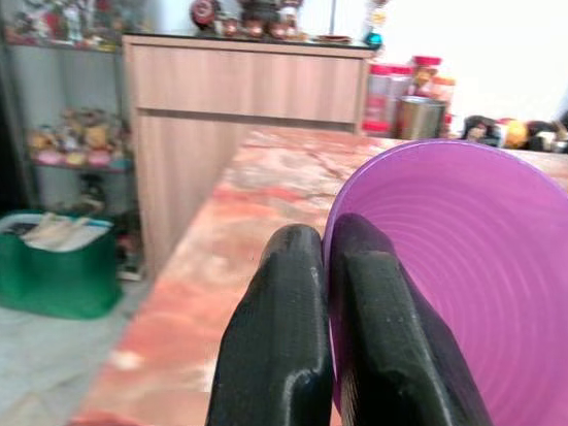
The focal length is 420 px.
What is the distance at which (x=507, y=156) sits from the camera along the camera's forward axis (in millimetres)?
111

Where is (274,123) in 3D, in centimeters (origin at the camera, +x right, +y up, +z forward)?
(-2.3, 21.9, 103.0)

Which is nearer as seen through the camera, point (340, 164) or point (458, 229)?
point (458, 229)

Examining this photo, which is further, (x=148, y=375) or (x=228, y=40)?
(x=228, y=40)

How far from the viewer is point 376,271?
0.069 metres

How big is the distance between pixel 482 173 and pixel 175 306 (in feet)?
0.888

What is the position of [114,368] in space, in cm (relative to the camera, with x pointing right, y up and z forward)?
(-10.8, -10.0, 26.9)

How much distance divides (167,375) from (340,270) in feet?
0.752

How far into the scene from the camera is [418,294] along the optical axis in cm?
6.7

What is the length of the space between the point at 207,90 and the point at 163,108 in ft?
0.409

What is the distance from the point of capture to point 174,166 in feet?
3.637

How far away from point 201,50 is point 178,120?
0.596 ft

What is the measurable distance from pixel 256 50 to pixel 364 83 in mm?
262

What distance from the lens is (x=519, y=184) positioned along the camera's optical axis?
0.373ft

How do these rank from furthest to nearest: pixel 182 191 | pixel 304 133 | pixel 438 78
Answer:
pixel 438 78 → pixel 182 191 → pixel 304 133

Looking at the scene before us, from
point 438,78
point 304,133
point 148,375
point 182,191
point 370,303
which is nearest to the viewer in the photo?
point 370,303

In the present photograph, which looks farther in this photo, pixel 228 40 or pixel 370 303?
pixel 228 40

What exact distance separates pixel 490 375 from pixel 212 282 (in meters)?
0.277

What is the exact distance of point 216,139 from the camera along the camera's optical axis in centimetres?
106.3

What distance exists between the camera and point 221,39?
959 millimetres

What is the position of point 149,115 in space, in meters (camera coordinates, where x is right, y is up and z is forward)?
(-0.336, 0.245, 1.053)

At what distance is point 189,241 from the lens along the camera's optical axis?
1.394 feet

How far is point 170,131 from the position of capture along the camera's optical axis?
106.6cm
